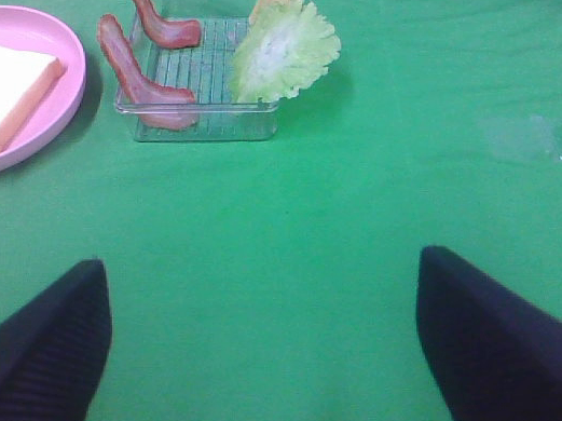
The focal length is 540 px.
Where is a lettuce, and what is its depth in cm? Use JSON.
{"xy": [290, 44], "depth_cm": 45.1}
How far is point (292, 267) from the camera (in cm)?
38.2
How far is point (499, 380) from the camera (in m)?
0.086
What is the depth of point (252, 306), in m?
0.364
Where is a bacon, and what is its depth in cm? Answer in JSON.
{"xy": [167, 34], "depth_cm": 53.2}
